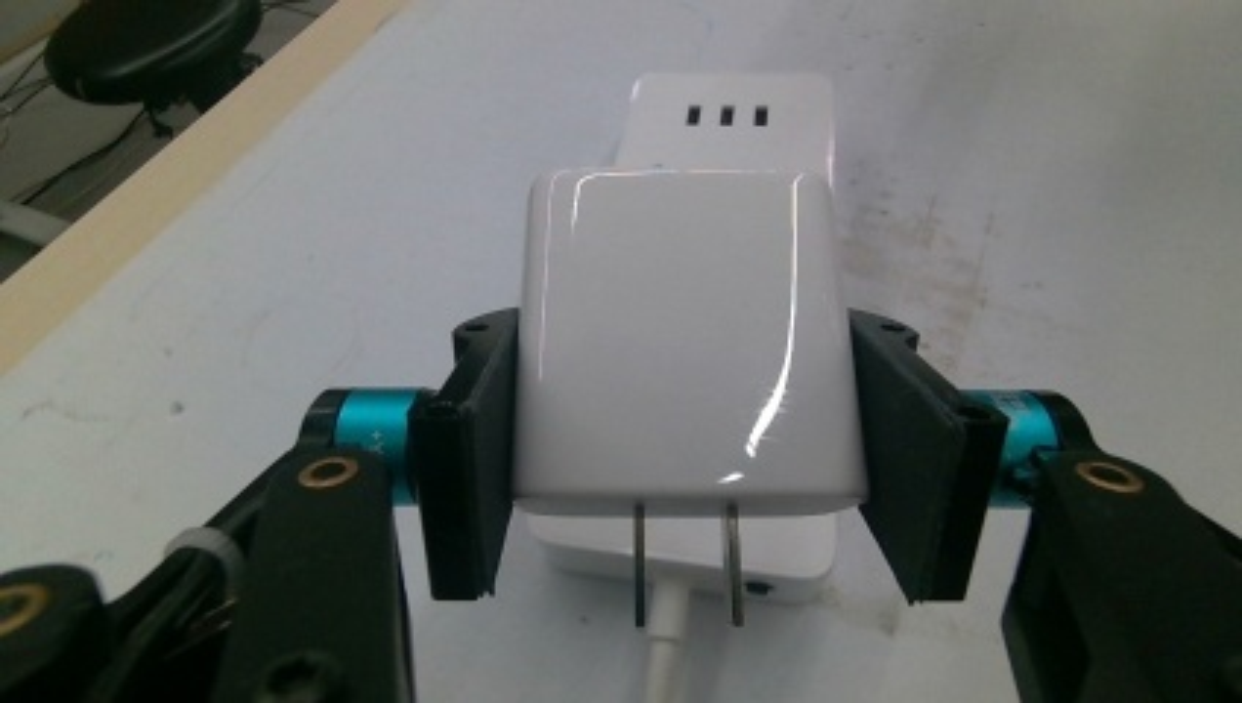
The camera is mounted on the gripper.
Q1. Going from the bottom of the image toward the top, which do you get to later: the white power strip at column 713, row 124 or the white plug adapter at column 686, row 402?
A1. the white power strip

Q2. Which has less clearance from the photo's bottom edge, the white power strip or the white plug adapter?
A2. the white plug adapter

